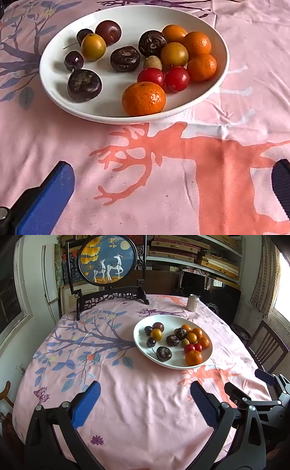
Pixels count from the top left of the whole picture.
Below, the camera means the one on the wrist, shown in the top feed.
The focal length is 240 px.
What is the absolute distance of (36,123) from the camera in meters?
0.277

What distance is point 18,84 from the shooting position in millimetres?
324

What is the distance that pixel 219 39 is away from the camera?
31.4 cm

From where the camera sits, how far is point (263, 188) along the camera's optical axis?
0.204 metres

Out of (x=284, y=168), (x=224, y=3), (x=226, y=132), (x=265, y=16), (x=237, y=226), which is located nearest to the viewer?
(x=284, y=168)

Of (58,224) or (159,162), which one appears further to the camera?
(159,162)

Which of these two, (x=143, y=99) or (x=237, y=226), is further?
(x=143, y=99)

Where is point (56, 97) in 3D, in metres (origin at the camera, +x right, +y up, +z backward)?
(-0.100, 0.021, -0.255)

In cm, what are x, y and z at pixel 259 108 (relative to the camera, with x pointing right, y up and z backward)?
(13.9, 0.9, -26.8)

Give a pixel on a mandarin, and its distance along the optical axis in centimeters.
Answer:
[144,98], 23.4 centimeters

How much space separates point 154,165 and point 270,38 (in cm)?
30.9

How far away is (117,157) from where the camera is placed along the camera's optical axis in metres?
0.244

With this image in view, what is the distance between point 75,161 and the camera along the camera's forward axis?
9.59 inches

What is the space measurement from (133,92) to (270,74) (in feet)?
0.673

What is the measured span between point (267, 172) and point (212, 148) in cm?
6.3

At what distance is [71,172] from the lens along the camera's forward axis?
0.115 m

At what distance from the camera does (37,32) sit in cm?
41.9

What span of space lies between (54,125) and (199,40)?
21.4cm
